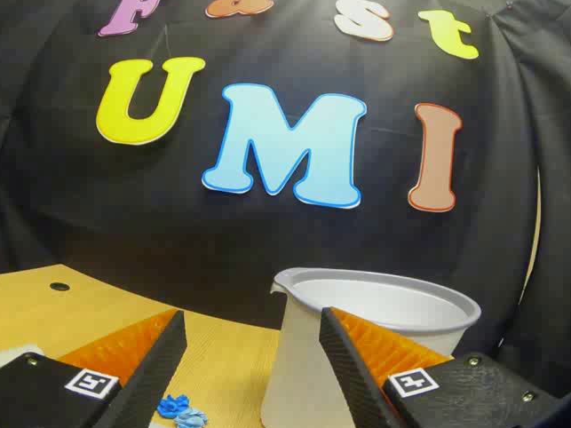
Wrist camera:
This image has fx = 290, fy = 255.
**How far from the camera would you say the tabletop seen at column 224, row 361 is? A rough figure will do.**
405 millimetres.

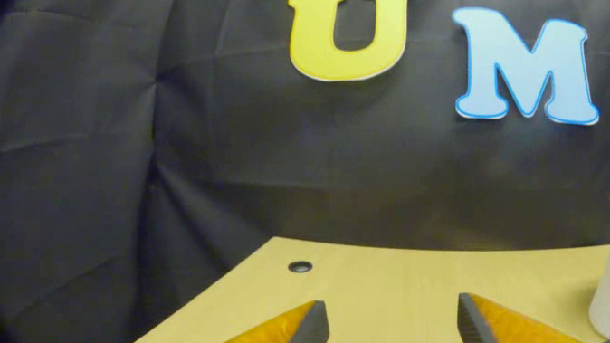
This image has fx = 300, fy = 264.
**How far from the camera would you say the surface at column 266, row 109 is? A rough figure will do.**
633 millimetres.

